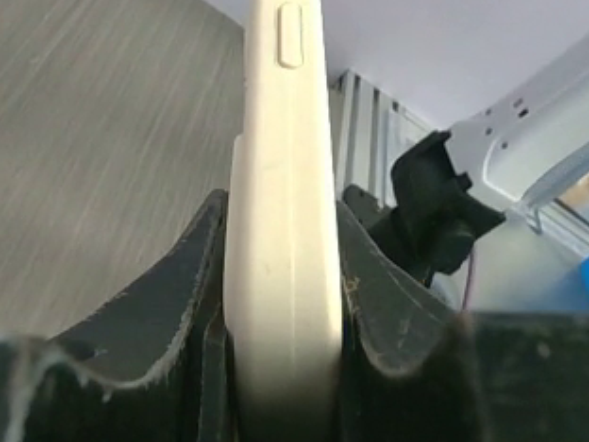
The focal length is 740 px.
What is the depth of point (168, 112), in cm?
64.4
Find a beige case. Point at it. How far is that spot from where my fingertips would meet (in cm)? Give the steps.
Where the fingertips would meet: at (279, 208), depth ≈ 14.9 cm
Beige case: at (284, 259), depth ≈ 8.3 cm
Ahead = object depth - fingertip depth = 8.3 - 14.9 = -6.6 cm
Right of the fingertips ≈ 0.2 cm
Down from the fingertips ≈ -0.2 cm
Total distance = sqrt(ahead^2 + right^2 + down^2) = sqrt((-6.6)^2 + 0.2^2 + (-0.2)^2) = 6.6 cm
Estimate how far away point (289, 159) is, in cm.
9.3
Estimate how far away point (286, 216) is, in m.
0.09
